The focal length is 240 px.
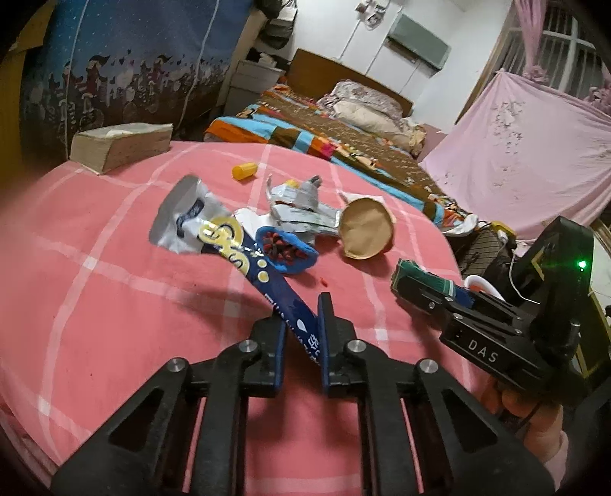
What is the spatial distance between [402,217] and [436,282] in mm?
158

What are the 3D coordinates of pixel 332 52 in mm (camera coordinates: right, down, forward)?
(324, -2033, 1878)

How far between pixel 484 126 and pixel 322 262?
1897 millimetres

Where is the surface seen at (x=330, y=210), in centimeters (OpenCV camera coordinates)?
(3.1, -3.5, 24.4)

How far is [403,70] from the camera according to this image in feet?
6.33

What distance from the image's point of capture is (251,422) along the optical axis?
0.292ft

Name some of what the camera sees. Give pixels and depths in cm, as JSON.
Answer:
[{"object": "blue wrapper", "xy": [267, 282], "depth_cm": 10.4}]

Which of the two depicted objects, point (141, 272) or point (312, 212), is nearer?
point (141, 272)

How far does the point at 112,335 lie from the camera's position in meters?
0.09

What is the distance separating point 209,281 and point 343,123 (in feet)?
6.41

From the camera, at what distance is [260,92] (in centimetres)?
179.3

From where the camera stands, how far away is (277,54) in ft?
6.20

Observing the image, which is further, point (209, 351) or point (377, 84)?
point (377, 84)

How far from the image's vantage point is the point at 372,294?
0.18 metres

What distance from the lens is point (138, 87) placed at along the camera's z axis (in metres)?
0.55

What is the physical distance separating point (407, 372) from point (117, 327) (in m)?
0.14

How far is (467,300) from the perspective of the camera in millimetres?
160

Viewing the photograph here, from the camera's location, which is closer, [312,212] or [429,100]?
[312,212]
